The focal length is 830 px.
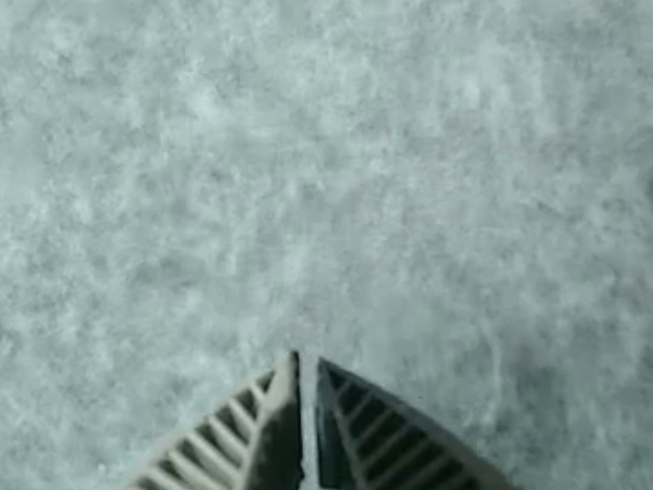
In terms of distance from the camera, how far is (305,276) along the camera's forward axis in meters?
0.164

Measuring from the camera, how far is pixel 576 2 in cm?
17.2

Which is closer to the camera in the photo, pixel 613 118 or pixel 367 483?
pixel 367 483

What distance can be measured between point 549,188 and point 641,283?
0.026m

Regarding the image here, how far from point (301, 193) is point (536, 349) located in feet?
0.184

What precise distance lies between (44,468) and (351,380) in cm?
7.3

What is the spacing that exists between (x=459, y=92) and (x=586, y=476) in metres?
0.080

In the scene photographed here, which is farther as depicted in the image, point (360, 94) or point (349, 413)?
point (360, 94)

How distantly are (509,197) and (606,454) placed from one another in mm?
52

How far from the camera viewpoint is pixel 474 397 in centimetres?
15.2

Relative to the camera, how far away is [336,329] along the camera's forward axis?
0.160 metres

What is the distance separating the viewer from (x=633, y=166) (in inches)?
6.29

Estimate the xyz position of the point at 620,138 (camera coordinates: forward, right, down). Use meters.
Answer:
(0.162, 0.058, -0.021)

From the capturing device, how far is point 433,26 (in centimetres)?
17.5

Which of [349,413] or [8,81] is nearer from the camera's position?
[349,413]

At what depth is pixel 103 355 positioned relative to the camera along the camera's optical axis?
16.7 cm

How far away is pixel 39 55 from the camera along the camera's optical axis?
0.624 feet

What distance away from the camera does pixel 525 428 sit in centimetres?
14.9

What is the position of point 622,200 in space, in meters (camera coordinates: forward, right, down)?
(0.158, 0.058, -0.009)

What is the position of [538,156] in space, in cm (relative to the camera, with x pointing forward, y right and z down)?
(16.3, 4.2, -1.8)
